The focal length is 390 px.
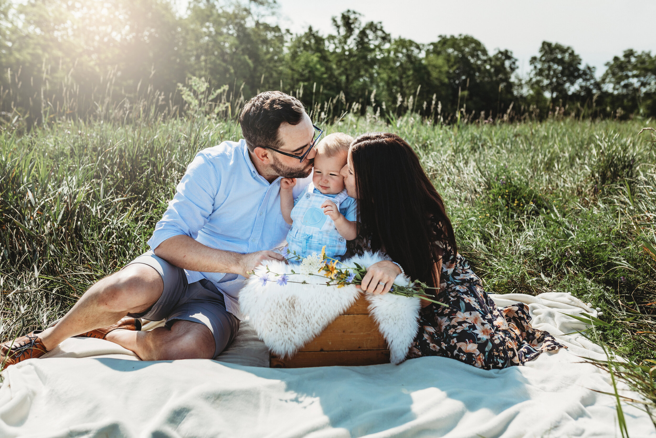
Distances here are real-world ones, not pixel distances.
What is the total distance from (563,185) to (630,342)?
8.42ft

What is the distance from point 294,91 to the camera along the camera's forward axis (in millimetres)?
6145

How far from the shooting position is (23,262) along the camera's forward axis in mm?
3139

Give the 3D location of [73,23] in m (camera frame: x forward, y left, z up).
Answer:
(19.72, 12.87, 9.84)

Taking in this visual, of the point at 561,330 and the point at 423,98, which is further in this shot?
the point at 423,98

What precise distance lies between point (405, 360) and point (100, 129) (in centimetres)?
442

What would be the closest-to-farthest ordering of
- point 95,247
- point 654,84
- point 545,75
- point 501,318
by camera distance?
point 501,318 < point 95,247 < point 654,84 < point 545,75

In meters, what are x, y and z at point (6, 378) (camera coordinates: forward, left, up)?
(1.86, 1.53, -0.76)

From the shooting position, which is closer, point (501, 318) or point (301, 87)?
point (501, 318)

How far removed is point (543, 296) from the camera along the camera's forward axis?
3215 millimetres

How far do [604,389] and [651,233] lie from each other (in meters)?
2.02

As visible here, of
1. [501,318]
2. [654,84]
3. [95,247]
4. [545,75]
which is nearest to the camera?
[501,318]

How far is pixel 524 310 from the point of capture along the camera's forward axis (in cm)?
272

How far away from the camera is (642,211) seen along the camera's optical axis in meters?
3.71

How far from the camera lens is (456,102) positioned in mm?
28016

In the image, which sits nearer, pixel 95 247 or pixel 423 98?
pixel 95 247

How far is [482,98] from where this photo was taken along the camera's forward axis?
2731cm

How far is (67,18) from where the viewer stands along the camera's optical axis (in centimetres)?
2005

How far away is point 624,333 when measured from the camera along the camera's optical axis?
2.71 m

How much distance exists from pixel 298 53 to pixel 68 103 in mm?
25911

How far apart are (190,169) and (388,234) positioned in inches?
54.6

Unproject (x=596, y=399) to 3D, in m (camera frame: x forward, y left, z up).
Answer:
(1.87, -1.28, -0.86)

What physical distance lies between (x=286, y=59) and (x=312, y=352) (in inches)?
1056
